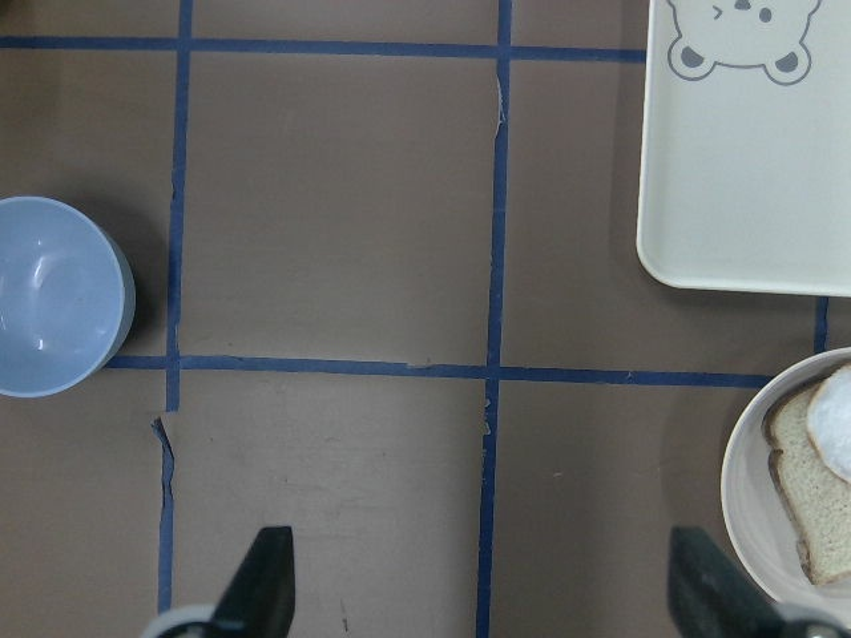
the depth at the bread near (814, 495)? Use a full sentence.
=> From the lens, the bread near (814, 495) is about 440 millimeters away.
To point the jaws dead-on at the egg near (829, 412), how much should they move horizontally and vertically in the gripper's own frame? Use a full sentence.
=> It's 270 millimeters right and 36 millimeters down in the gripper's frame.
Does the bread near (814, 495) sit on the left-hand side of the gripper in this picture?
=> No
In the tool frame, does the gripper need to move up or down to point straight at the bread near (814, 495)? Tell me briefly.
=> Shift down.
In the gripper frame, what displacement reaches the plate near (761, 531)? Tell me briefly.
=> Shift 231 millimeters right, 127 millimeters down and 277 millimeters forward.
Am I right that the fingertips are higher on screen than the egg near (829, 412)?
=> No.
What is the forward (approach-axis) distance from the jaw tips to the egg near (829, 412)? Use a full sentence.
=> Counting only the direction the gripper points, the egg near (829, 412) is ahead of the jaw tips by 270 millimeters.
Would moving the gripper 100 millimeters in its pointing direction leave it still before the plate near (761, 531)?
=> Yes
